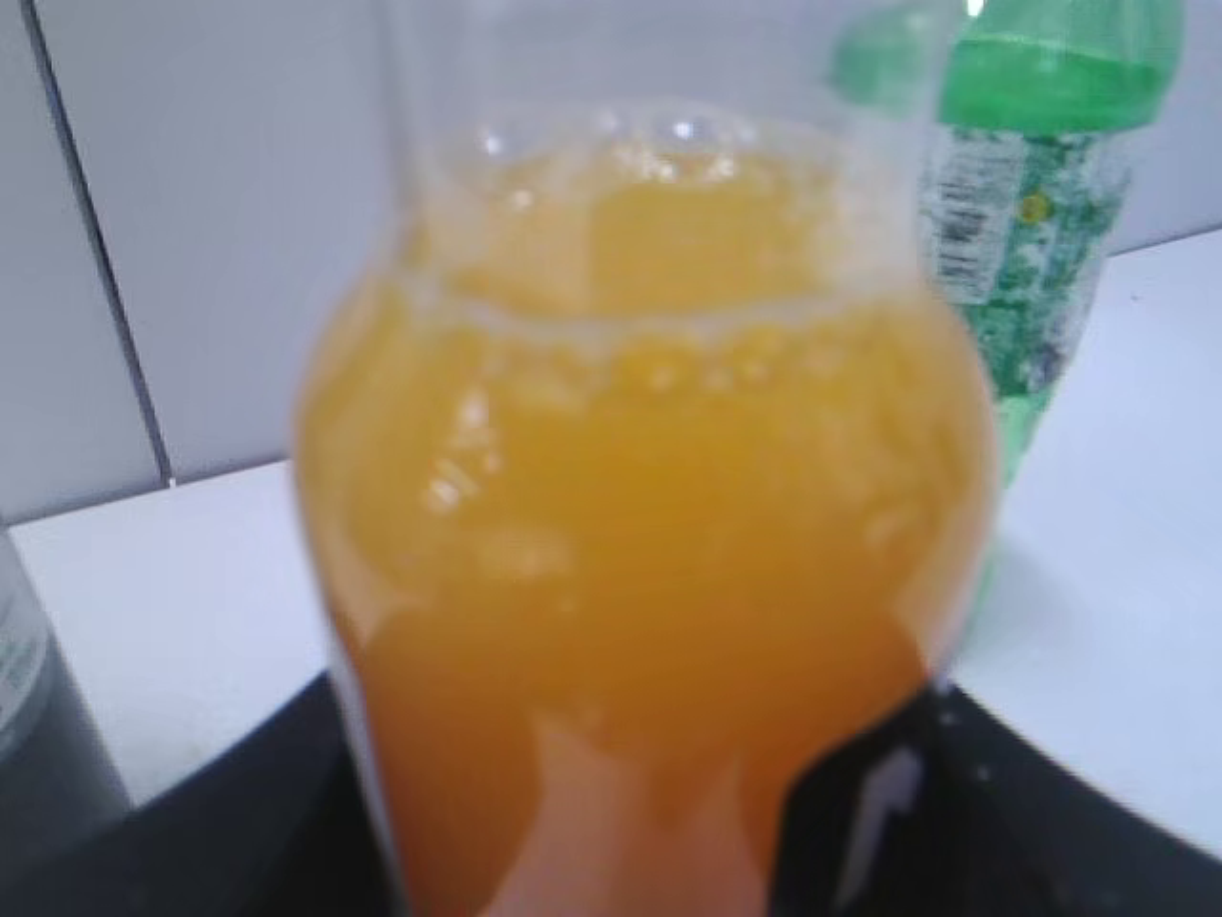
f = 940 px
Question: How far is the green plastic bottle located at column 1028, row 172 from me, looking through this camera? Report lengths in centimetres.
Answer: 18

